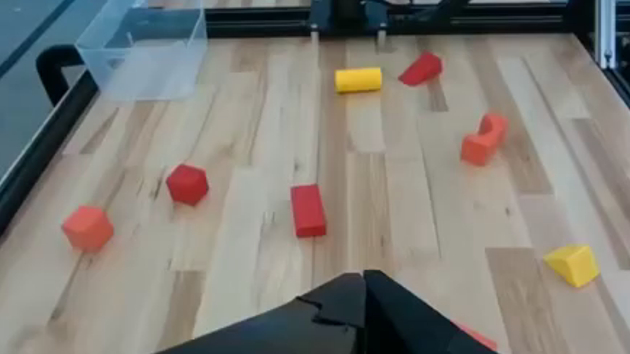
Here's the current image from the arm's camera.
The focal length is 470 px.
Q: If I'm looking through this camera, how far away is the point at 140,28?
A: 78.4 cm
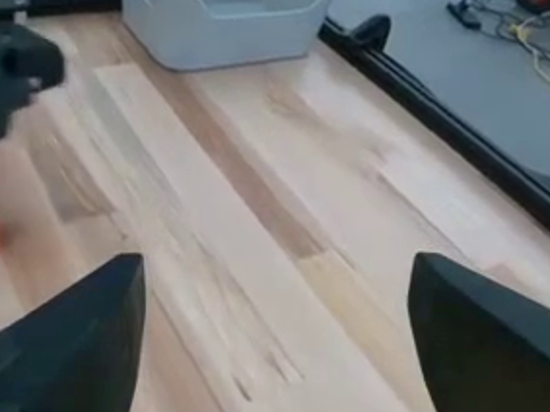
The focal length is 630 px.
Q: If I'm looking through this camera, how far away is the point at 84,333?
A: 7.5 cm
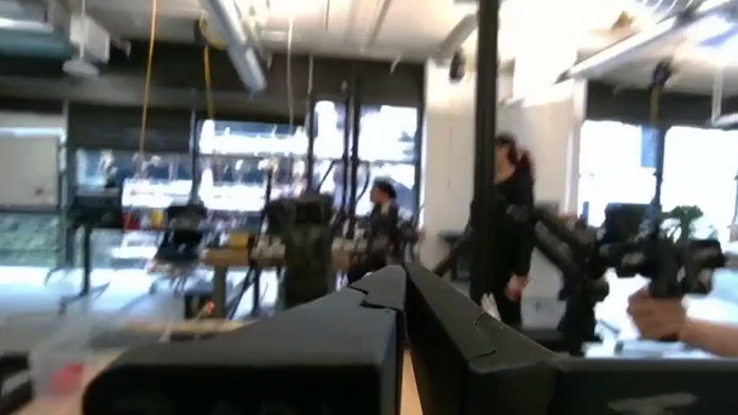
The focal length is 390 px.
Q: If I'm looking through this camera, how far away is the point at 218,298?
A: 199.2 cm
